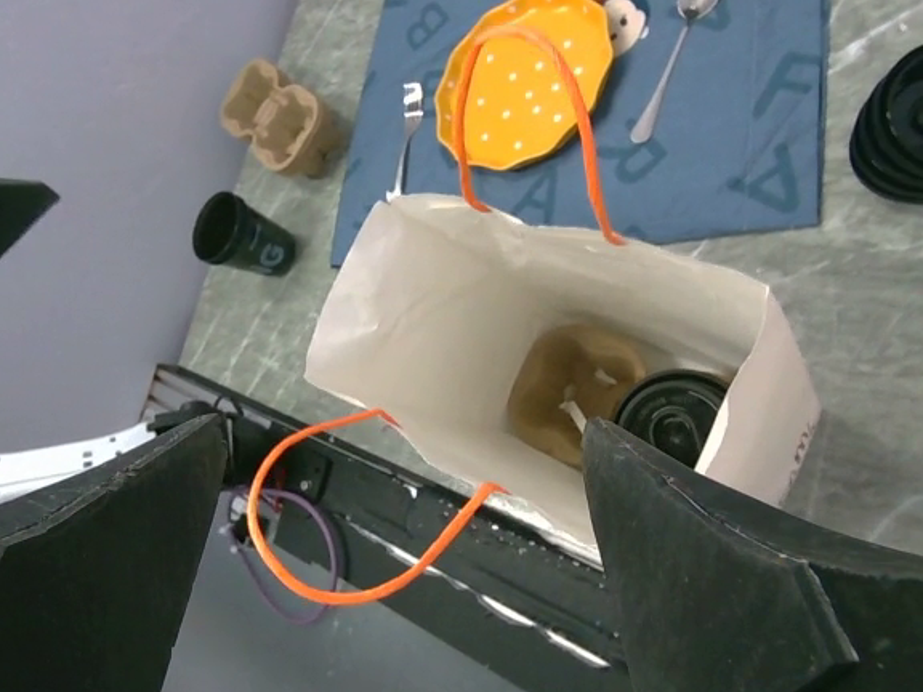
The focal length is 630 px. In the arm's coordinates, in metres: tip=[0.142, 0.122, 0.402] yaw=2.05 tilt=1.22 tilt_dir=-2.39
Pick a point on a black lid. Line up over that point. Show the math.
Black lid: pixel (669, 410)
Going straight down, the gripper lands at: (745, 488)
Offset right in the image: about -0.016 m
Offset up in the image: about 0.043 m
Image right, in the arm's axes = (cos(yaw), sin(yaw)) = (cos(2.05), sin(2.05)) = (-0.461, 0.887)
Image up, in the arm's axes = (-sin(yaw), cos(yaw)) = (-0.887, -0.461)
Move = offset right * image right + offset up * image up = -0.016 * (-0.461, 0.887) + 0.043 * (-0.887, -0.461) = (-0.031, -0.034) m
New position = tip + move = (0.142, 0.122) + (-0.031, -0.034) = (0.111, 0.088) m
Distance to move = sqrt((-0.031)^2 + (-0.034)^2) = 0.046 m
Already lined up (within 0.02 m)? 0.046 >= 0.02, so no
